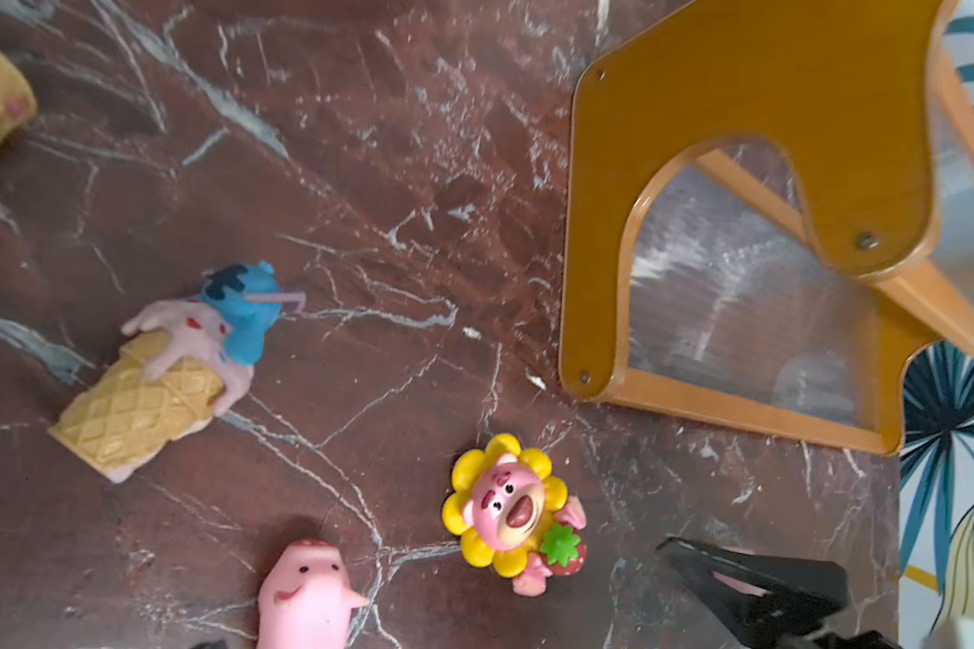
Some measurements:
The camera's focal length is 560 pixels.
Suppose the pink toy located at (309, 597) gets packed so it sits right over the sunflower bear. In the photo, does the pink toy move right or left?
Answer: Right
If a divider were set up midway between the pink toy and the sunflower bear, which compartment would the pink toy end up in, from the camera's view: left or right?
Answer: Left
